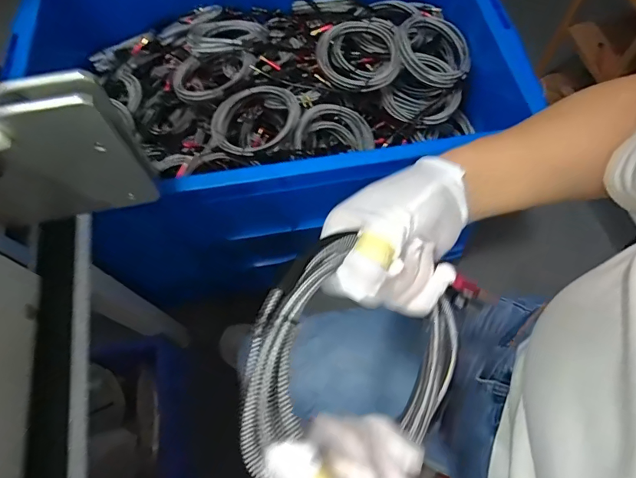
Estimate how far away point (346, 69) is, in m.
0.769
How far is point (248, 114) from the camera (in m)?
0.700
